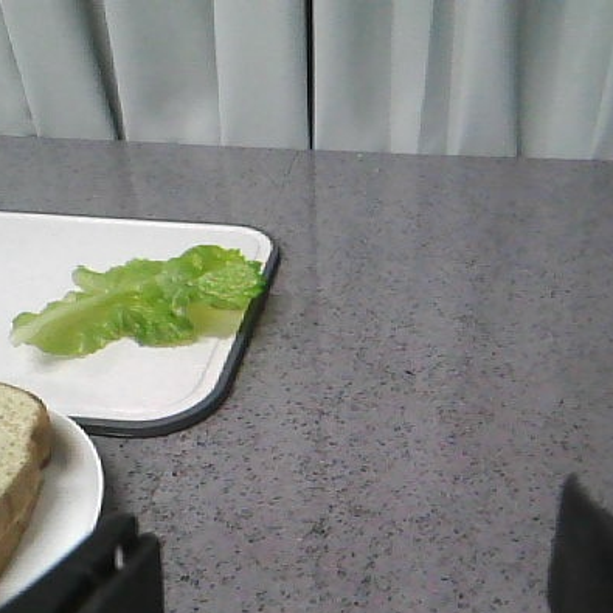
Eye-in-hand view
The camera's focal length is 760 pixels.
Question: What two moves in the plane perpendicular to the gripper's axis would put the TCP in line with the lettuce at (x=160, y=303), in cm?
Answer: The in-plane displacement from the gripper axis to the lettuce at (x=160, y=303) amounts to 11.6 centimeters to the left and 6.7 centimeters down.

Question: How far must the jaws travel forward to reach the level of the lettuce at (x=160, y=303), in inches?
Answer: The forward offset of the lettuce at (x=160, y=303) from the gripper's fingertips along the approach axis is 14.2 inches.

